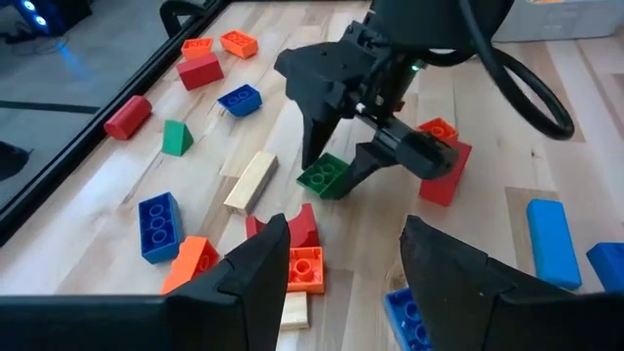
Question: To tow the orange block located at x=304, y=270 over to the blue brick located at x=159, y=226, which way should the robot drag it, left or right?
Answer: left

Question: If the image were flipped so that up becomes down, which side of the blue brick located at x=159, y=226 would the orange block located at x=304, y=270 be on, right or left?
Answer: right

